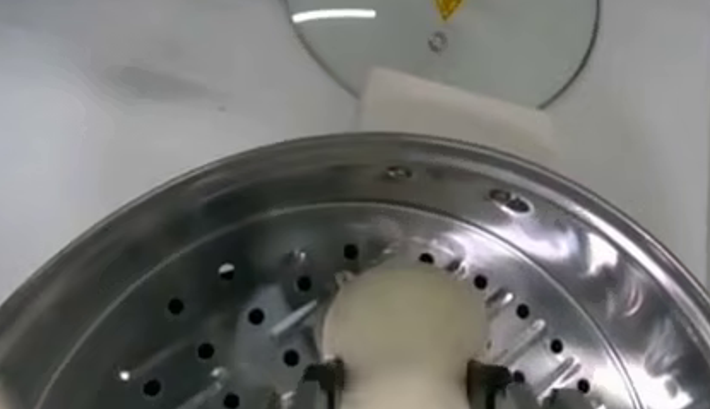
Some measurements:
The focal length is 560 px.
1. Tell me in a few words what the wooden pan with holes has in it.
The pan is metal, not wooden; a pale, rounded object is in it.
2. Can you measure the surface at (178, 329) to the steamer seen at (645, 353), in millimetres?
approx. 198 mm
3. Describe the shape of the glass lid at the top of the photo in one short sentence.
The glass lid is round, with part of it cut off by the photo's top edge.
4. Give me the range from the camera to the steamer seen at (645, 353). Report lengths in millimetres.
approx. 232 mm
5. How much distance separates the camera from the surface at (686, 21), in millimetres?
approx. 521 mm
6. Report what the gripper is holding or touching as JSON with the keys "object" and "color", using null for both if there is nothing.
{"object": "smooth rounded item between the jaws", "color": "off-white"}
